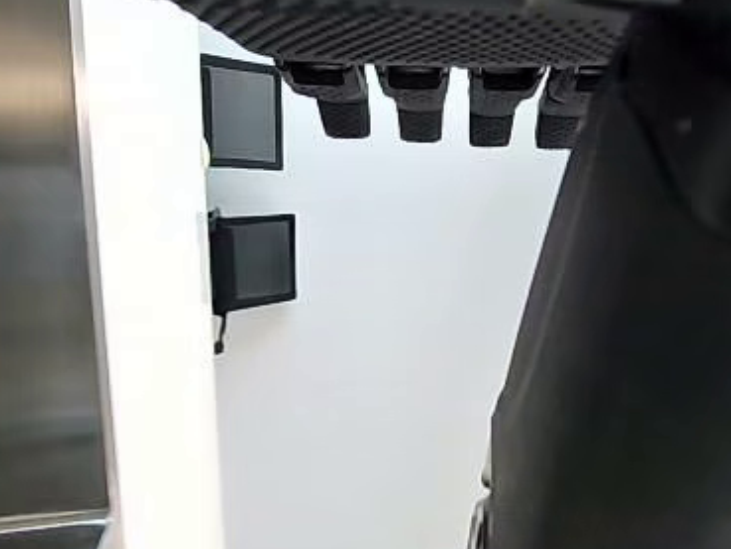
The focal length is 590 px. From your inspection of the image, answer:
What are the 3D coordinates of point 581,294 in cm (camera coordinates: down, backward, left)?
(0.2, -5.3, -2.0)

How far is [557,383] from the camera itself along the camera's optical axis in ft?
0.18

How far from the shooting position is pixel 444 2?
0.05 m

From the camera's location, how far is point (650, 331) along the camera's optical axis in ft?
0.16

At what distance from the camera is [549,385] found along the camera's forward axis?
5.7cm

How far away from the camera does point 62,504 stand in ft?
1.26

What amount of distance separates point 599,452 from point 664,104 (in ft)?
0.11

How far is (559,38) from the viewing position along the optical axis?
6.5cm

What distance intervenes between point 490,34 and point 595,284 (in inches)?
1.35

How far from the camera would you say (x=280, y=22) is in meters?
0.07

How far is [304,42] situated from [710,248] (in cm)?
5.9

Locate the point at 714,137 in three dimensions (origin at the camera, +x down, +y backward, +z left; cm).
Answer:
(-1.1, -4.2, -2.7)

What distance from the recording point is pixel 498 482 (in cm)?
6.9

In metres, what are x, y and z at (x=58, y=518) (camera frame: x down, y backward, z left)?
(0.141, -0.386, 0.175)

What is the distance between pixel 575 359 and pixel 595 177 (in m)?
0.02

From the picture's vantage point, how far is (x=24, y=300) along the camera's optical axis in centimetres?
35.8

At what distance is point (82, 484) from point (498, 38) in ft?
1.29
